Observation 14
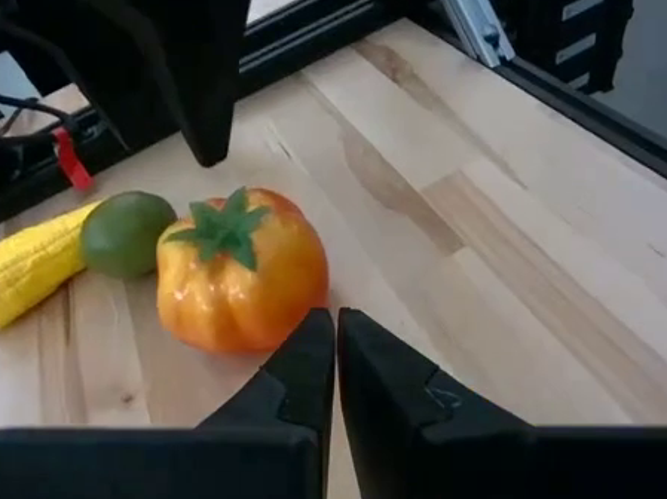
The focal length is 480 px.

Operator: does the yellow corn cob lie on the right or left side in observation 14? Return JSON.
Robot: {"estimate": "left"}
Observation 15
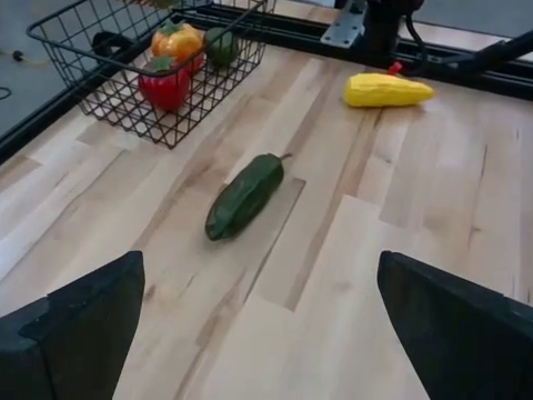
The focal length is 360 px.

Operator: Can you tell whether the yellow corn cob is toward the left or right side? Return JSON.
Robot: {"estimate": "right"}
